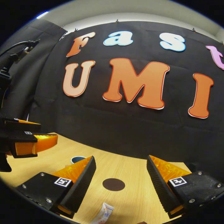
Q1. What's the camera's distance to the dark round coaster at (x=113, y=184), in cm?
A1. That's 28.5 cm.

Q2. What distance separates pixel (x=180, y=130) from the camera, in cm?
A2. Pixel (x=180, y=130) sits about 45.3 cm away.

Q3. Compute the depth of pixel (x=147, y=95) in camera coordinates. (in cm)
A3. Estimated at 49.7 cm.

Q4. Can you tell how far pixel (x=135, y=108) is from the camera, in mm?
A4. Close to 530 mm.

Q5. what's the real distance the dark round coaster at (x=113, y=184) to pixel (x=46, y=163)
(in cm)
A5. It's about 31.3 cm.

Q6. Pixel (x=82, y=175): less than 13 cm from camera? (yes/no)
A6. Yes.

